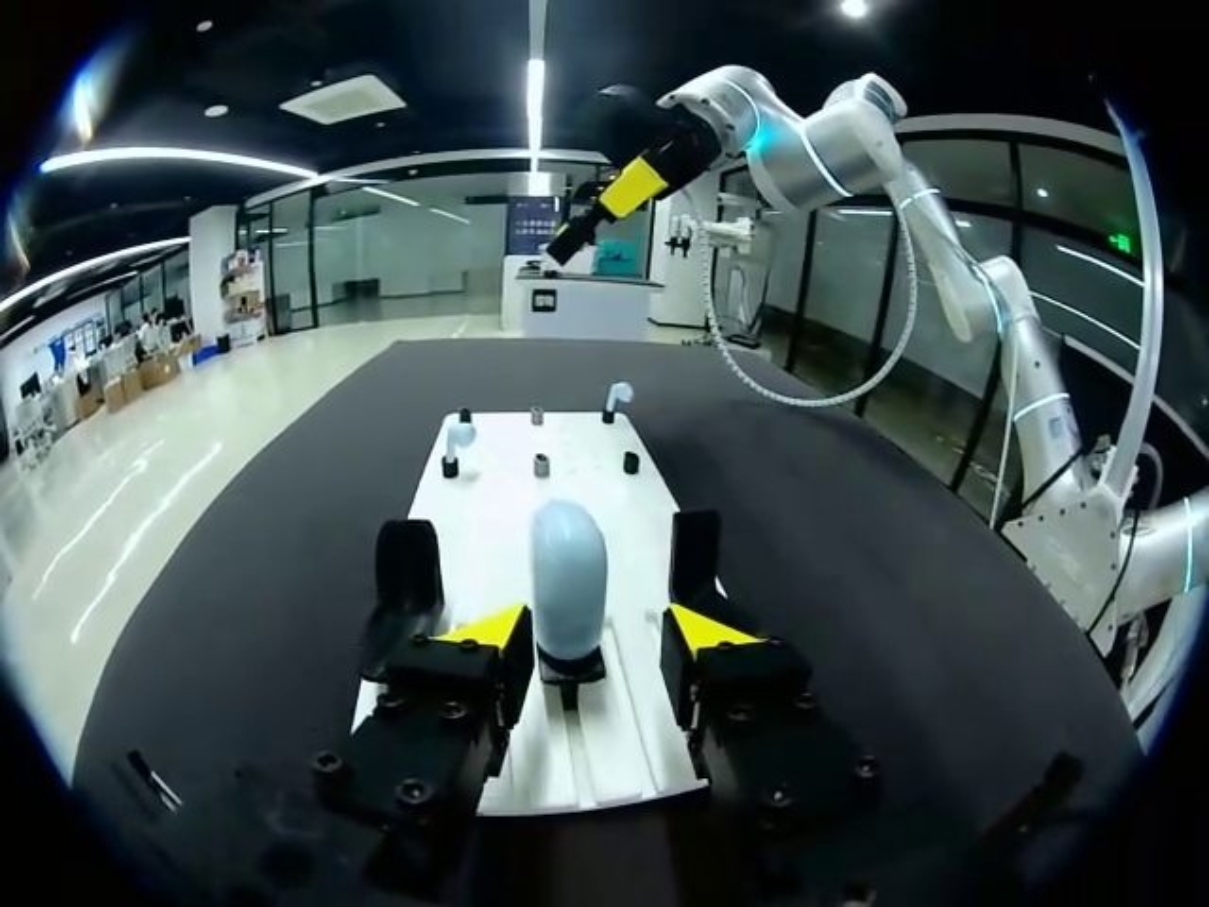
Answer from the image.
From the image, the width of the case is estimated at 2.0 centimeters.
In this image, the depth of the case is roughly 10.3 centimeters.
